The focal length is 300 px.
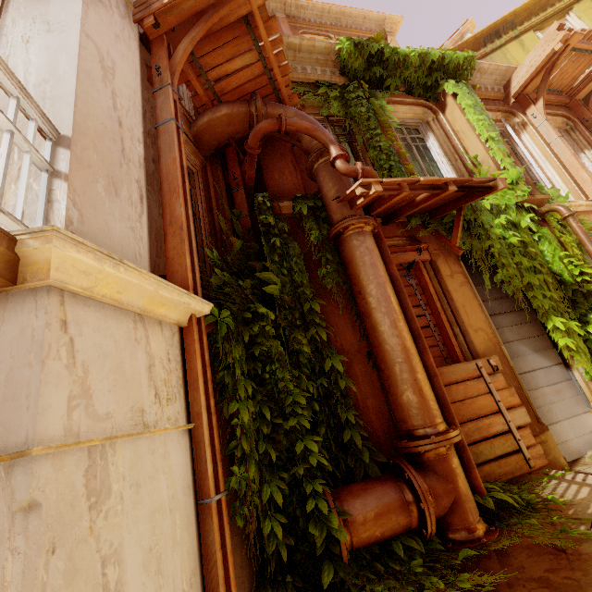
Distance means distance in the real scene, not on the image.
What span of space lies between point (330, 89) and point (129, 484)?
8043 millimetres

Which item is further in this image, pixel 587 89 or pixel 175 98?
pixel 587 89

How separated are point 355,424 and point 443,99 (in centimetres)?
837

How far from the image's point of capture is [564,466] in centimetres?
380

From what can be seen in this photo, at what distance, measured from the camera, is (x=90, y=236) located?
6.18 feet

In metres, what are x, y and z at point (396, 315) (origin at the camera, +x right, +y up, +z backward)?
(1.23, -0.24, -3.64)

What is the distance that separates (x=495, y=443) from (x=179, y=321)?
4.52 meters

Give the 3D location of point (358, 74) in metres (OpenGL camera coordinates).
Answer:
(1.49, 5.30, -7.09)

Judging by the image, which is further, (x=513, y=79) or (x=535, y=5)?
(x=535, y=5)

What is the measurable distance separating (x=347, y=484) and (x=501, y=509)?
1671 mm

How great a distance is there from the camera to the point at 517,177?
6301mm

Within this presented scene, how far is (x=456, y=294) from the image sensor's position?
5180 millimetres

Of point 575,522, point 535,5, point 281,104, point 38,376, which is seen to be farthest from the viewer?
point 535,5

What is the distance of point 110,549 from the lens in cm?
130

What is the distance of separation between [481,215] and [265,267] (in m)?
4.30

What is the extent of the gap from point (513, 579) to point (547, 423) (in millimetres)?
3595

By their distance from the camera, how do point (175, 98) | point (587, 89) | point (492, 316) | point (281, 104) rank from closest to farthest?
point (175, 98)
point (281, 104)
point (492, 316)
point (587, 89)

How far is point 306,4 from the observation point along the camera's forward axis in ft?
40.0

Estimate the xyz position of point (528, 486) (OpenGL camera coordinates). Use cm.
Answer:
(288, -235, -367)

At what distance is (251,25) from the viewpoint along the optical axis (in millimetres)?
4027

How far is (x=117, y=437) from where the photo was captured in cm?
148

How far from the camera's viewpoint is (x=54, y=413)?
125 centimetres

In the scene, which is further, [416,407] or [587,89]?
[587,89]
